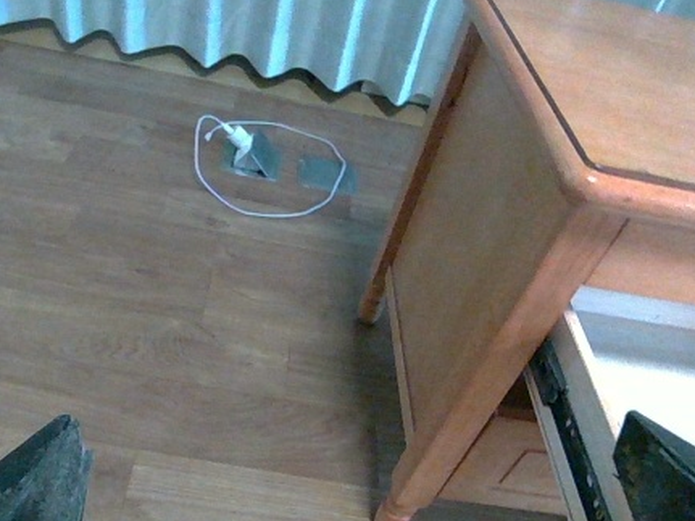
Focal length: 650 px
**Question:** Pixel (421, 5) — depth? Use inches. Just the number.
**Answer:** 57.0

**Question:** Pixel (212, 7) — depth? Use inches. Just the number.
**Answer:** 55.8

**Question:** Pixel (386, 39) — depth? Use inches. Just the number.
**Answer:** 60.5

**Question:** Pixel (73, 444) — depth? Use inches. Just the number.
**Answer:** 3.4

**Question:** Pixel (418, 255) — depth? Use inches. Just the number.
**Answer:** 31.2

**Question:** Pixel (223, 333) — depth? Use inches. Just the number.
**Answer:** 36.3

